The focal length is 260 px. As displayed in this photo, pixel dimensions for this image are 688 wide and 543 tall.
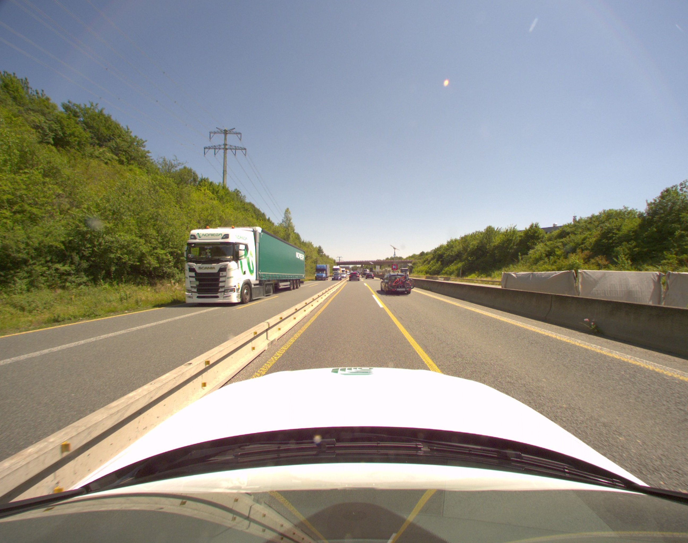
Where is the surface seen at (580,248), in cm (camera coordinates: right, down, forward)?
(3341, -313, 3712)

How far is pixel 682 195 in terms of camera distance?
2657cm

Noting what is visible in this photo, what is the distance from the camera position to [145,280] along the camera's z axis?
1580cm

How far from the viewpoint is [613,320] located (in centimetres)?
602

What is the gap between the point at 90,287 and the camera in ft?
40.0

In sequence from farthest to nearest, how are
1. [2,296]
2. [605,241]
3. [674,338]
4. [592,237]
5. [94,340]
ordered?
[592,237] → [605,241] → [2,296] → [94,340] → [674,338]

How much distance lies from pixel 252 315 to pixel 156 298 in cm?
693

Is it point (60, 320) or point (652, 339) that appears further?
point (60, 320)

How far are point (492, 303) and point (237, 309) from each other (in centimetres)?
1101

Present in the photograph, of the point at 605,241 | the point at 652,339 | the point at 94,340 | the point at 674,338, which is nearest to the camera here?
the point at 674,338

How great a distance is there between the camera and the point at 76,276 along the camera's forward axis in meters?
11.9

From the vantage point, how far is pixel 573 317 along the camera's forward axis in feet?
23.1

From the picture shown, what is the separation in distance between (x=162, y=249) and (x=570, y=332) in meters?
20.8

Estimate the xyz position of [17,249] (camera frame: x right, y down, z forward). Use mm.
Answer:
(-12494, -749, 9693)

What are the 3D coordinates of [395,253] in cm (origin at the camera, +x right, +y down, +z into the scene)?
(894, -308, 4927)

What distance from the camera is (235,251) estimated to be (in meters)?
14.0

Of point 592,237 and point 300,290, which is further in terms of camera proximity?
point 592,237

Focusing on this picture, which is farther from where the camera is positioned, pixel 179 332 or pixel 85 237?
pixel 85 237

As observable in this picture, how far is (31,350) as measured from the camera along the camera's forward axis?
5244mm

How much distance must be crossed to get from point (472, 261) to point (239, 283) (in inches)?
2527

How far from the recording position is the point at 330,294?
17409 millimetres

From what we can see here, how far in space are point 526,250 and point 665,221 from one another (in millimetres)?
22226

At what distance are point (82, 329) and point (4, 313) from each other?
384 cm
